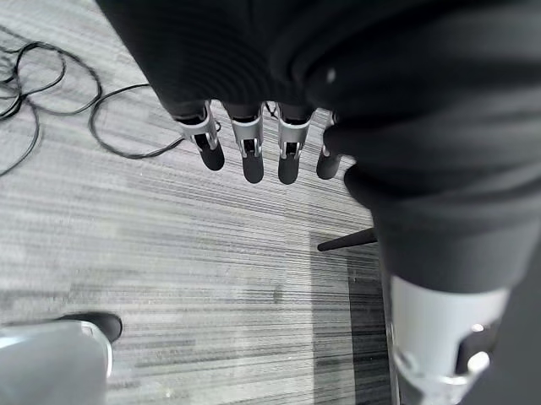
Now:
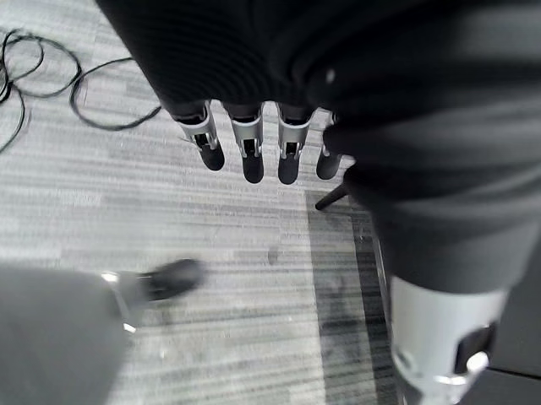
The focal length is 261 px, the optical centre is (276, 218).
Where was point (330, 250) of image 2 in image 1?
[328, 289]
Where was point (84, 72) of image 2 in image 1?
[105, 94]
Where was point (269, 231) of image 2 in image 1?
[276, 270]
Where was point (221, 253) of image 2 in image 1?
[230, 291]
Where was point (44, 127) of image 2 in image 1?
[58, 148]
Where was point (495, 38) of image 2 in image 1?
on the gripper
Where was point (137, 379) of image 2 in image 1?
out of view
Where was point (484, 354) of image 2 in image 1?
on the gripper
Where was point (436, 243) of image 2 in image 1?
on the gripper
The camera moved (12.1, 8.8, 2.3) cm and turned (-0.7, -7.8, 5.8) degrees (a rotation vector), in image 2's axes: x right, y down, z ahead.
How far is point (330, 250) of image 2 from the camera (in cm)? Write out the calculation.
Same point in image 1: (328, 289)
Lens distortion: small
With the camera's turn undone = (328, 289) rotated by (0.7, 7.8, -5.8) degrees = (373, 281)
Disparity in x = 373 - 330 = 43 px
Pixels from centre = 373 - 276 = 97 px
Depth = (focal length × move right - pixels from centre × move ahead) / disparity = (261 × 12.1 - 97 × 2.3) / 43 = (3158.1 - 223.1) / 43 = 2935 / 43 = 68.3 cm
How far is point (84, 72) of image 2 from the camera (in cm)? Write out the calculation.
Same point in image 1: (105, 94)
Lens distortion: small
With the camera's turn undone = (105, 94) rotated by (0.7, 7.8, -5.8) degrees = (141, 115)
Disparity in x = 141 - 84 = 57 px
Pixels from centre = 141 - 276 = -135 px
Depth = (focal length × move right - pixels from centre × move ahead) / disparity = (261 × 12.1 - (-135) × 2.3) / 57 = (3158.1 - (-310.5)) / 57 = 3468.6 / 57 = 60.9 cm
